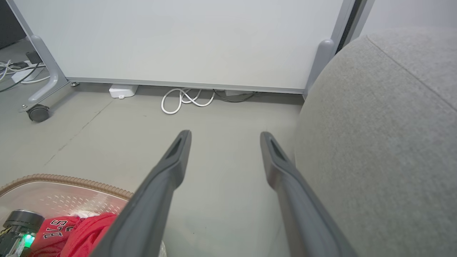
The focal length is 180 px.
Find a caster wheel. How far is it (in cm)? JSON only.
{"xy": [38, 111], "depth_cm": 59.1}
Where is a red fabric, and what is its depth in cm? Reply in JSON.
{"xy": [86, 236], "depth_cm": 23.9}
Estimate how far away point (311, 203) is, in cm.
6.3
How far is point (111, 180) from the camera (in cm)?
44.2
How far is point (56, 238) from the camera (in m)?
0.277
